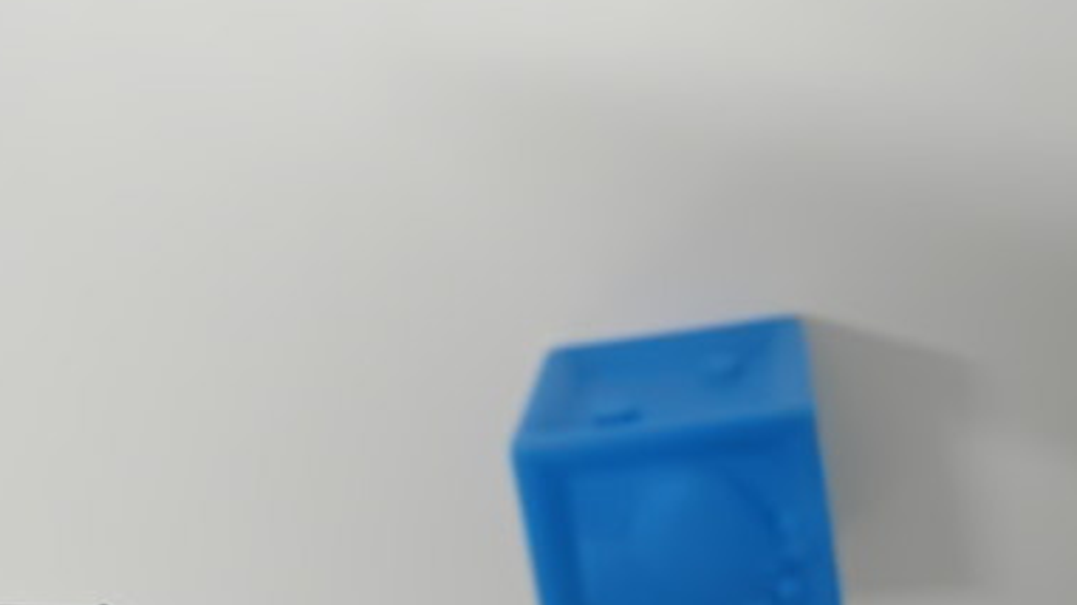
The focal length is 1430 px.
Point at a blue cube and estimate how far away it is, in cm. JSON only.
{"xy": [668, 459], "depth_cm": 25.1}
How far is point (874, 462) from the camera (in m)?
0.30
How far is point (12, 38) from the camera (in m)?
0.28
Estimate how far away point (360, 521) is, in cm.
30.8
